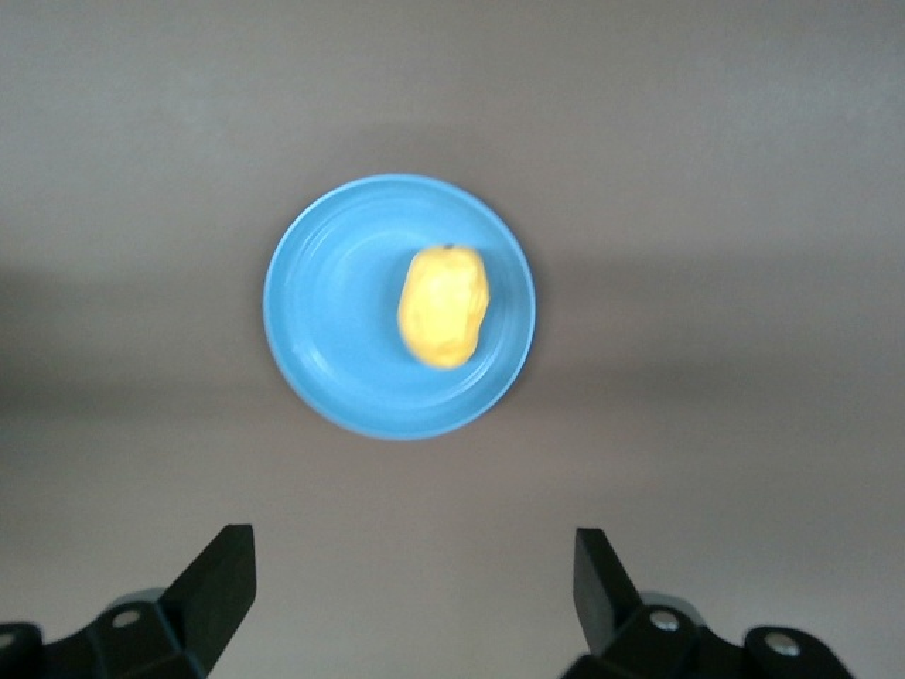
- the blue plate near (x=344, y=255) width: 19.7cm
